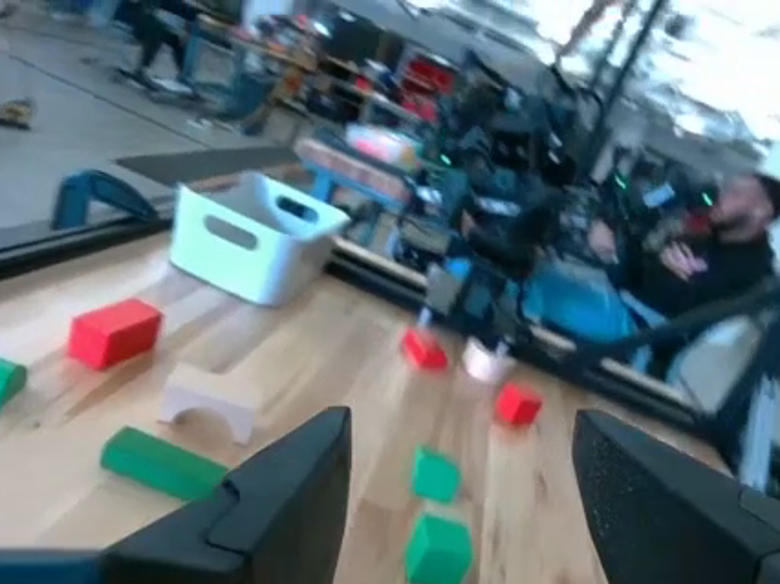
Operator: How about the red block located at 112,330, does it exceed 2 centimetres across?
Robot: Yes
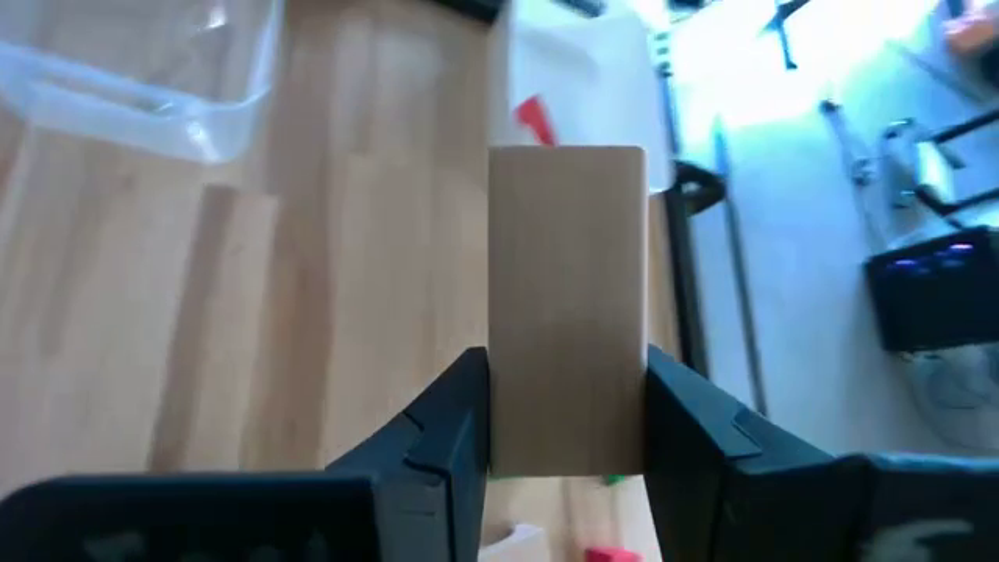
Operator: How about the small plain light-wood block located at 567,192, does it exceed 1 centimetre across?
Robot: Yes
